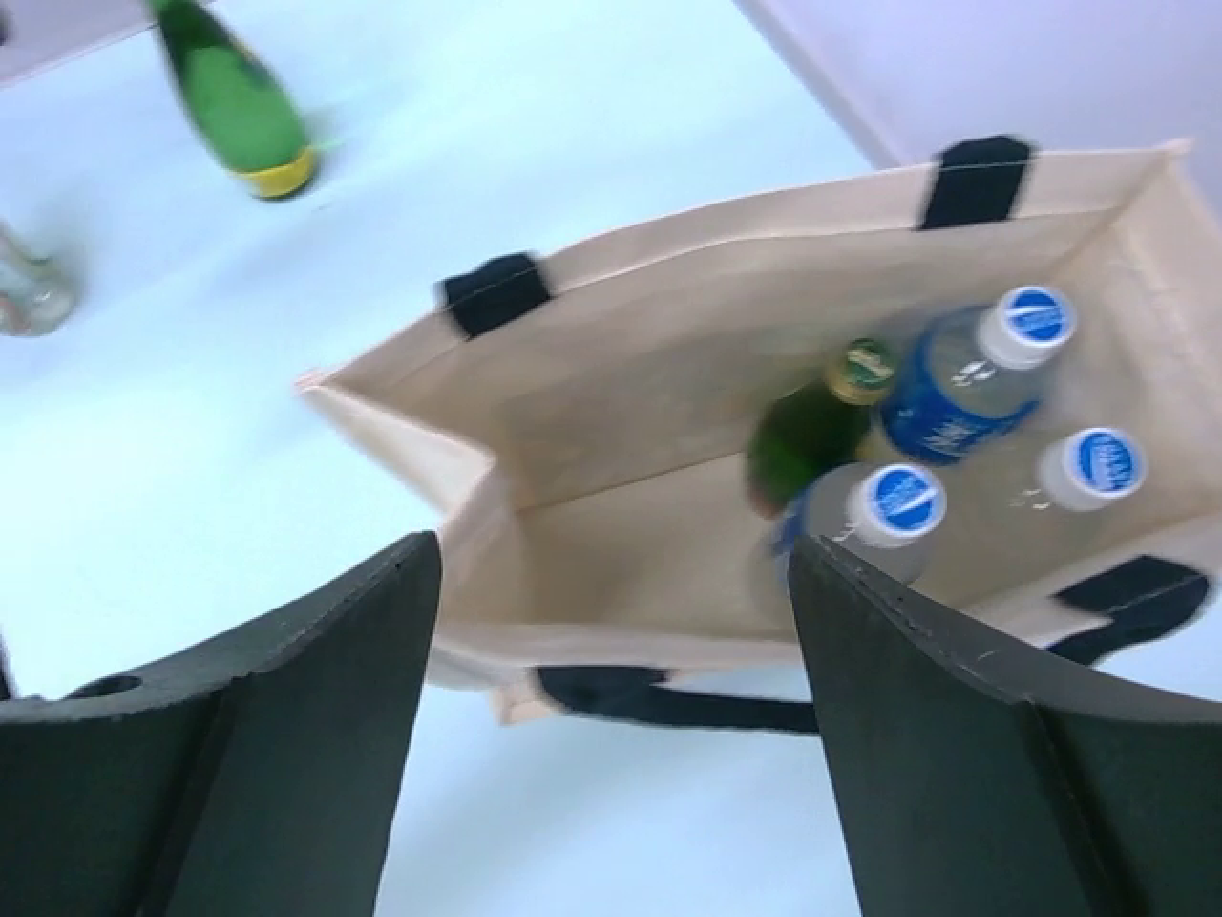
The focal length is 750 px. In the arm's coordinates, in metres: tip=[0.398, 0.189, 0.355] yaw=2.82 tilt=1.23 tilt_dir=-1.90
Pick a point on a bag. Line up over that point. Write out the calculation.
Bag: pixel (569, 409)
Where the gripper would land: (607, 670)
Offset right in the image ≈ -0.020 m
Offset up in the image ≈ 0.124 m
Image right, in the arm's axes = (cos(yaw), sin(yaw)) = (cos(2.82), sin(2.82)) = (-0.949, 0.316)
Image up, in the arm's axes = (-sin(yaw), cos(yaw)) = (-0.316, -0.949)
Move = offset right × image right + offset up × image up = -0.020 × (-0.949, 0.316) + 0.124 × (-0.316, -0.949) = (-0.020, -0.124) m
New position = tip + move = (0.398, 0.189) + (-0.020, -0.124) = (0.378, 0.065) m
Length of the move = √((-0.020)² + (-0.124)²) = 0.126 m
Lined up already (within 0.02 m)? 0.126 ≥ 0.02, so no
